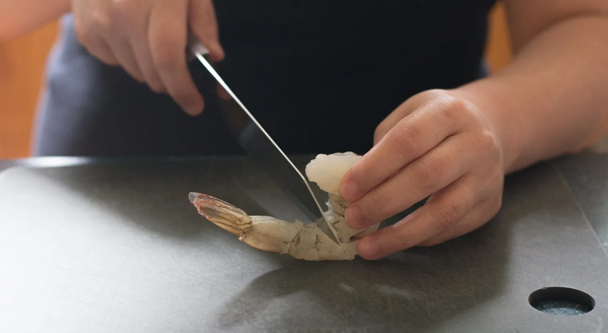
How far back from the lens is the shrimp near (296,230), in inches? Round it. 21 in, roughly.
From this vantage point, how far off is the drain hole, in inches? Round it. 21 in.
